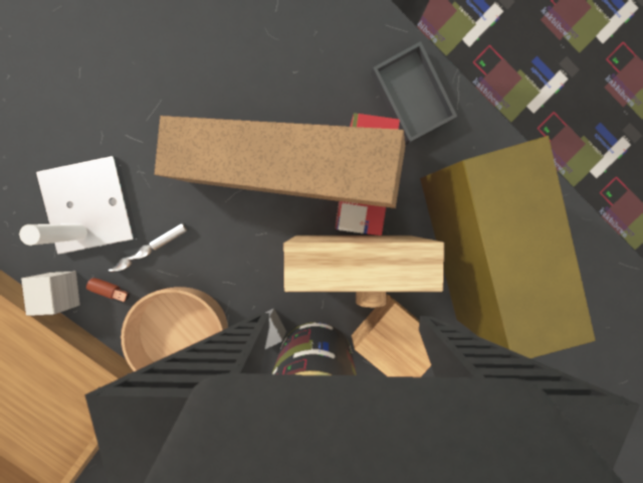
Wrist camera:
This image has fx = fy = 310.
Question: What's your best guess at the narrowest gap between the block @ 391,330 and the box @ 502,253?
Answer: ~3 centimeters.

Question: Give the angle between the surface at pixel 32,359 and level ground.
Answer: ~0°.

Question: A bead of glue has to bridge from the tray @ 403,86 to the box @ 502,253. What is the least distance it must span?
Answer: ~4 centimeters.

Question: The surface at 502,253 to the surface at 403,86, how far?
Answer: ~18 centimeters.

